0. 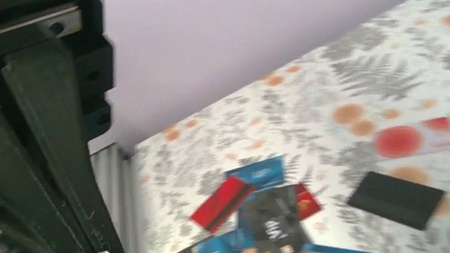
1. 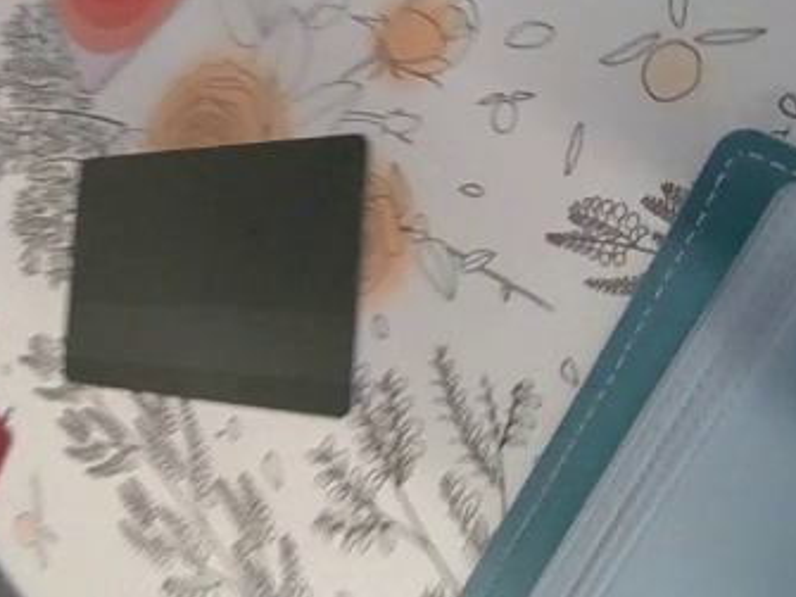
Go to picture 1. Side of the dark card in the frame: left.
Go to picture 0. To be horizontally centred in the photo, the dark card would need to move left.
